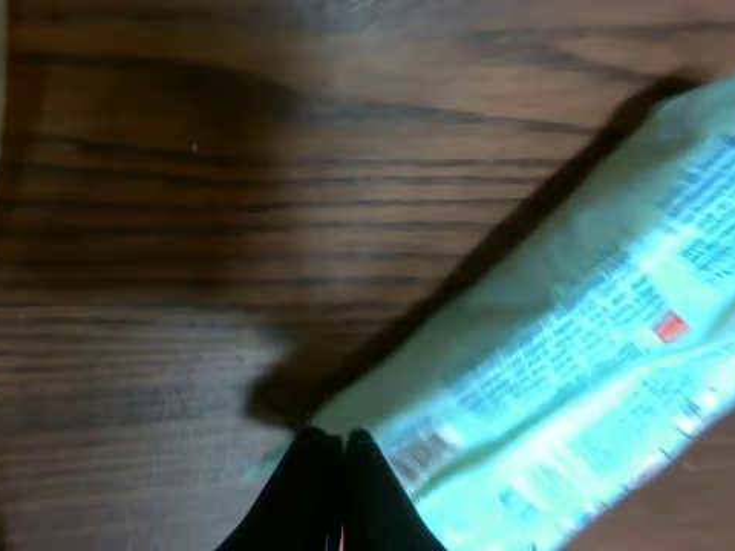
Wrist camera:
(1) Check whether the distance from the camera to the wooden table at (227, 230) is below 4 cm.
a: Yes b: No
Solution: b
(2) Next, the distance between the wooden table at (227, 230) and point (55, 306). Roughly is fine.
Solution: 4 cm
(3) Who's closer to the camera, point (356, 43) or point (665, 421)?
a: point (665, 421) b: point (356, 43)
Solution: b
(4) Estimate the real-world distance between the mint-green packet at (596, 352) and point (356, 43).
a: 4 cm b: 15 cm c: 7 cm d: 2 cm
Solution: c
